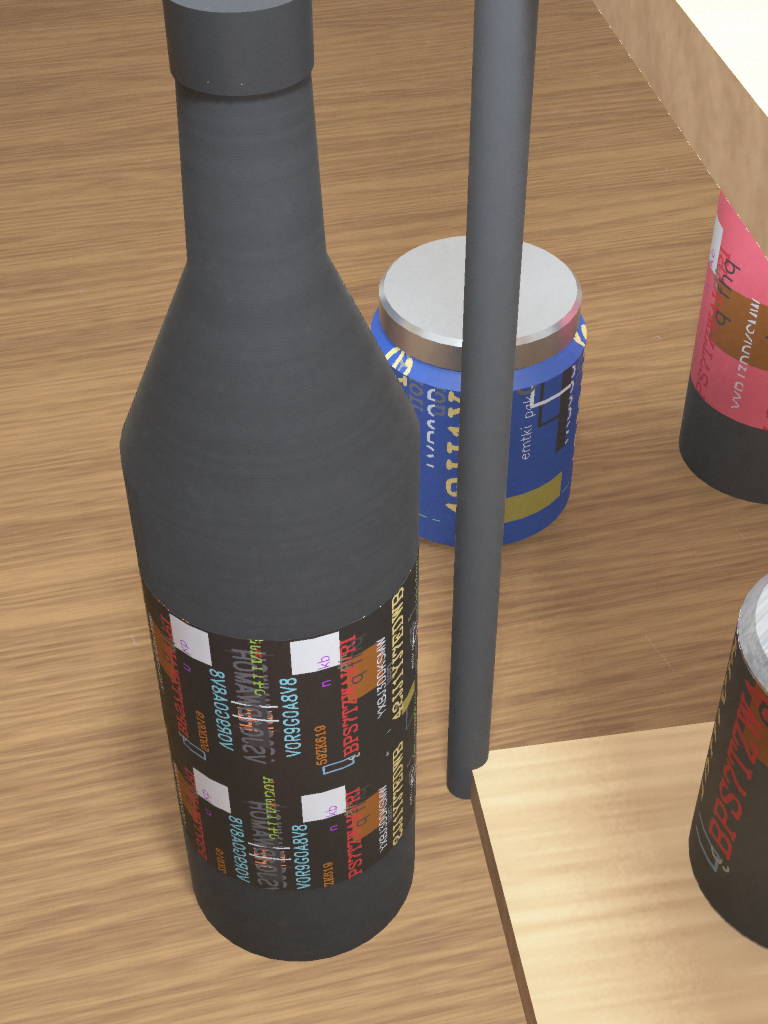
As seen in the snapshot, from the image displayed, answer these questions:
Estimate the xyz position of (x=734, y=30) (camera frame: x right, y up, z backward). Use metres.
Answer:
(0.051, 0.070, -0.206)

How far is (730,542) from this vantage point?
1.974 feet

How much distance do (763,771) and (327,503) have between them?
15.2cm

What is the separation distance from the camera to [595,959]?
0.438 metres

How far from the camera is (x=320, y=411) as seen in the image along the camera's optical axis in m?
0.327

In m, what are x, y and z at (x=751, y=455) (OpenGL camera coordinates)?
(0.156, 0.024, -0.605)

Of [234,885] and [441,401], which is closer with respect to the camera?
[234,885]

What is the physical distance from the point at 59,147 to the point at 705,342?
17.94 inches

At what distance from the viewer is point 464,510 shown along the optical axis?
1.362 ft

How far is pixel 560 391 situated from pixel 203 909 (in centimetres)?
23.5

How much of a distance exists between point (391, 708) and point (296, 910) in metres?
0.084

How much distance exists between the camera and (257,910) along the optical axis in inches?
17.32

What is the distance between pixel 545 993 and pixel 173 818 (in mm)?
145

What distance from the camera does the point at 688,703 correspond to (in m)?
0.536

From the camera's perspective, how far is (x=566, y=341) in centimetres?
54.7

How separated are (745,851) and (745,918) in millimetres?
29

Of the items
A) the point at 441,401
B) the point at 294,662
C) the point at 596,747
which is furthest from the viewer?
the point at 441,401

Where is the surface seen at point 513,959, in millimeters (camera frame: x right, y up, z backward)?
(41, -142, -451)

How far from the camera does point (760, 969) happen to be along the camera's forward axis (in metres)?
0.435

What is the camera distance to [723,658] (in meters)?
0.553

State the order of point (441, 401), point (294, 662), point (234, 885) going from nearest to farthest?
point (294, 662), point (234, 885), point (441, 401)

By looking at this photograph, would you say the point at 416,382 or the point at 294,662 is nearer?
the point at 294,662
